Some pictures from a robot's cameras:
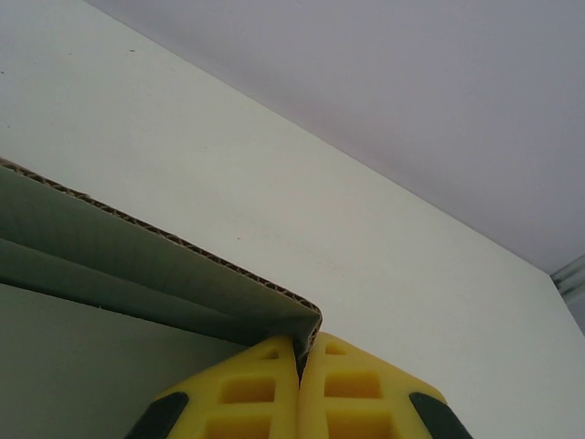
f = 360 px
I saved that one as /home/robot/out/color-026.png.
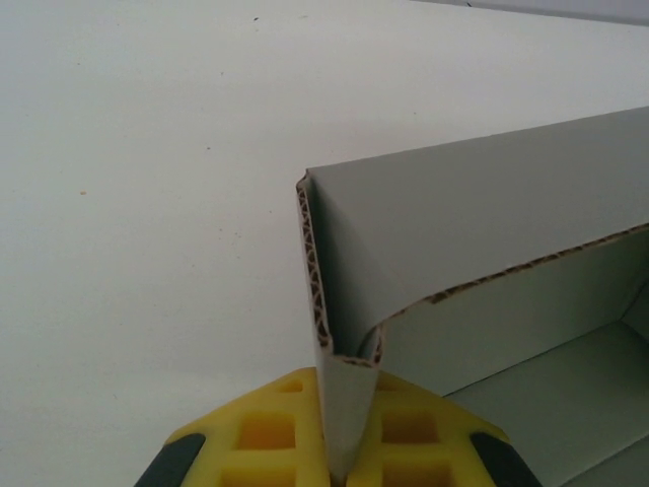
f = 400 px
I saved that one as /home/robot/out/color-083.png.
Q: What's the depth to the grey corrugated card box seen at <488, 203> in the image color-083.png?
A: about 9.0cm
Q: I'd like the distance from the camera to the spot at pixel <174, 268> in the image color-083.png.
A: about 23.7cm
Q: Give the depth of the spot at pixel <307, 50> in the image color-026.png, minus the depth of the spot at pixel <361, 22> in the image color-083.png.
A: 7.7cm
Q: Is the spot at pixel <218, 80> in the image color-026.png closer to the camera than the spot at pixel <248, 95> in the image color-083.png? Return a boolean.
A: false
